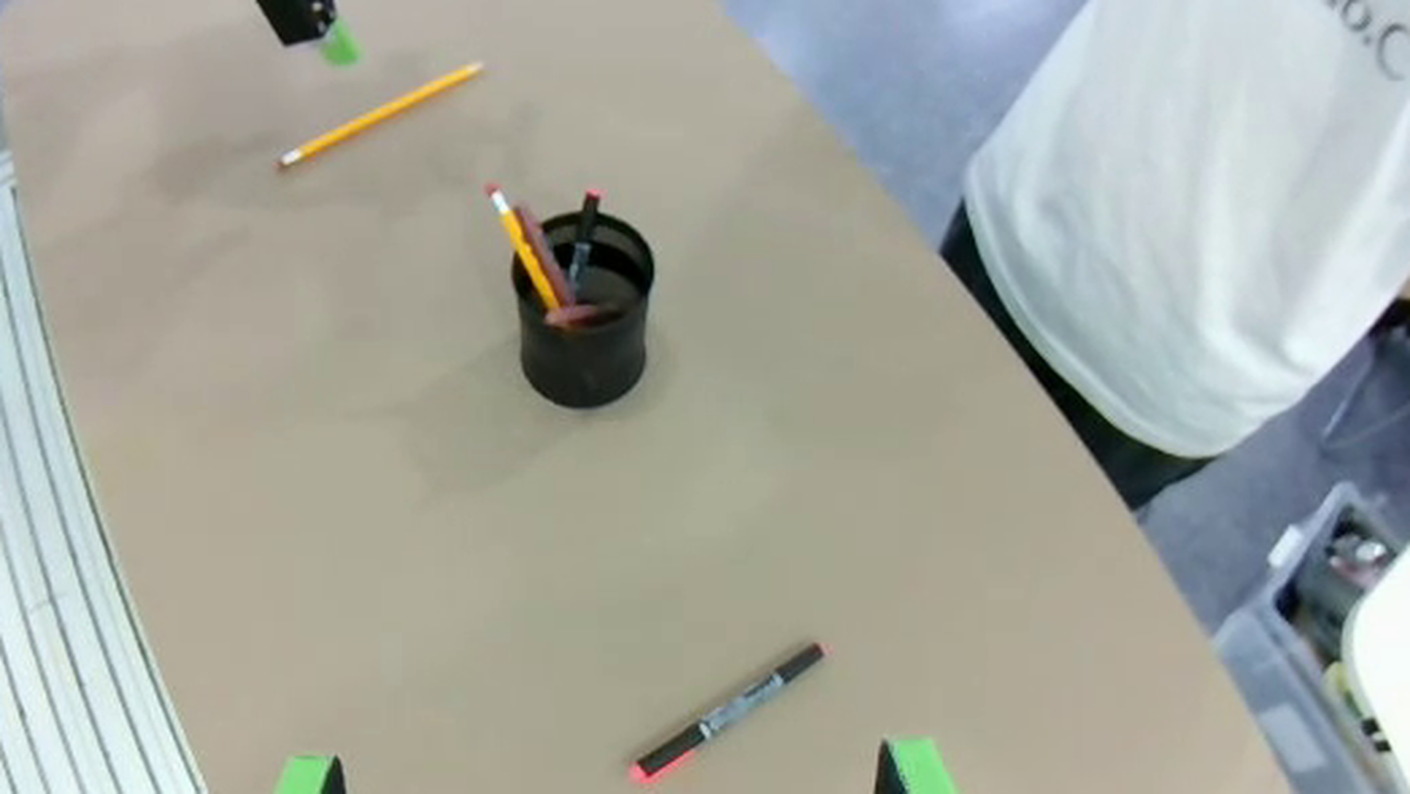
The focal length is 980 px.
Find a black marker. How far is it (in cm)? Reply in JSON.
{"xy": [727, 714], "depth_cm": 54.6}
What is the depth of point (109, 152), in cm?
71.1
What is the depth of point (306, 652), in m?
0.567
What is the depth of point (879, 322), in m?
0.650
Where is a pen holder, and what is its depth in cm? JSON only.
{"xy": [584, 336], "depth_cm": 54.4}
